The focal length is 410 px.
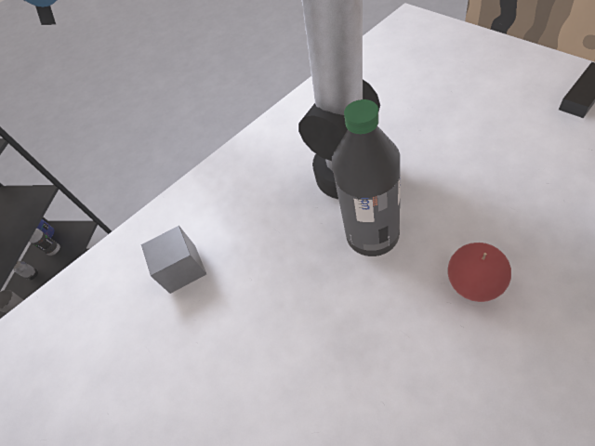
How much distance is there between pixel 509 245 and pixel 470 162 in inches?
5.34

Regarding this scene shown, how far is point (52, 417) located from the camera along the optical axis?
1.537 ft

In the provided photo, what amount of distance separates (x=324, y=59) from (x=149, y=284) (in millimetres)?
358

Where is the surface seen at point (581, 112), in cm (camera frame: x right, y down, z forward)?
(39.4, -15.3, 54.6)

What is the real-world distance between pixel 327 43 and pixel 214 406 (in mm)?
386

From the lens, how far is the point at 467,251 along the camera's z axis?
41.8cm

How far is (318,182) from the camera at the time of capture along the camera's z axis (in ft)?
1.824

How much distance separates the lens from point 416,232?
504 mm

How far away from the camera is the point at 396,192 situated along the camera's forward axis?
1.368 feet

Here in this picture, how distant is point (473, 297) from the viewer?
0.414m

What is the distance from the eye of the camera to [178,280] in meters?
0.514

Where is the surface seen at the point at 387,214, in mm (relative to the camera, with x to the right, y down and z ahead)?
(96, -10, 431)

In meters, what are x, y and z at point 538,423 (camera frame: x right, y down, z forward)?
(0.224, 0.186, 0.367)

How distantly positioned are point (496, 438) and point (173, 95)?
239.4cm

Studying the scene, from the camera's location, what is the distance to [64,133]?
237.7cm

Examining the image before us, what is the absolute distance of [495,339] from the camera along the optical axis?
41.5cm
